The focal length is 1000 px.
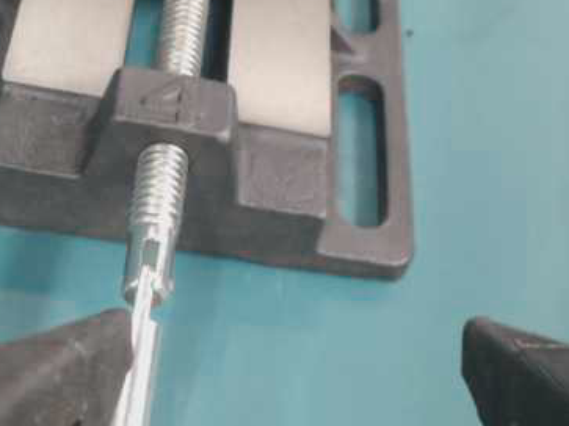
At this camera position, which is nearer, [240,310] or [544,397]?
[544,397]

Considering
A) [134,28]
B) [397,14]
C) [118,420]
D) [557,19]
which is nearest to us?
[118,420]

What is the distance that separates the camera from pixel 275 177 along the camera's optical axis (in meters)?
0.289

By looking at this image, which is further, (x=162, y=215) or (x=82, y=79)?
(x=82, y=79)

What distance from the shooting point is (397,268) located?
0.304 meters

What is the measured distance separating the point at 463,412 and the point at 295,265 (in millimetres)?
66

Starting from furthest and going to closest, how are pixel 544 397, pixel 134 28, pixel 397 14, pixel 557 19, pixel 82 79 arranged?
1. pixel 557 19
2. pixel 397 14
3. pixel 134 28
4. pixel 82 79
5. pixel 544 397

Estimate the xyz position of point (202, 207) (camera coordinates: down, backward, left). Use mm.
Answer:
(-2, -281, 23)

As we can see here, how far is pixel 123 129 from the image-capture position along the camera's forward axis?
0.854 ft

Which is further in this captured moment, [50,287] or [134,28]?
[134,28]

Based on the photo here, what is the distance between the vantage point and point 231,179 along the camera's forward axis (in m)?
0.274

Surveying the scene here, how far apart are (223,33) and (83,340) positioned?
20.6 centimetres

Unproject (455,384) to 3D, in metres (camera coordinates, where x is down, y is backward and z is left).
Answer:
(0.050, -0.291, -0.050)

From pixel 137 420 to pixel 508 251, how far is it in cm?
15.6

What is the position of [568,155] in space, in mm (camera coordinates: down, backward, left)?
(-21, -365, -103)

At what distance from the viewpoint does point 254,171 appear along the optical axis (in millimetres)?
288

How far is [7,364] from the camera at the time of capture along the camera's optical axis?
0.125 m

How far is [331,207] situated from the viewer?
12.22 inches

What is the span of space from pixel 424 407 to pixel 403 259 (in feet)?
0.154

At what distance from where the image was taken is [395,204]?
32.0cm

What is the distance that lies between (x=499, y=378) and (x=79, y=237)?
0.565ft

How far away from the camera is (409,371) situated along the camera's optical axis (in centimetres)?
29.0
